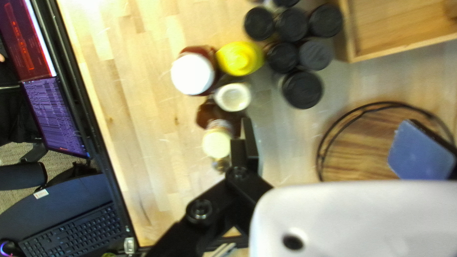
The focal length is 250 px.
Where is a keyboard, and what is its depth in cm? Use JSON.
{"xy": [71, 231], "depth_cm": 84.0}
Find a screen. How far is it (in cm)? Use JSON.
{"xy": [54, 114], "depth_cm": 53.0}
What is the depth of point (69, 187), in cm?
80.7
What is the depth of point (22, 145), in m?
0.95
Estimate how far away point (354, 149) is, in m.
0.48
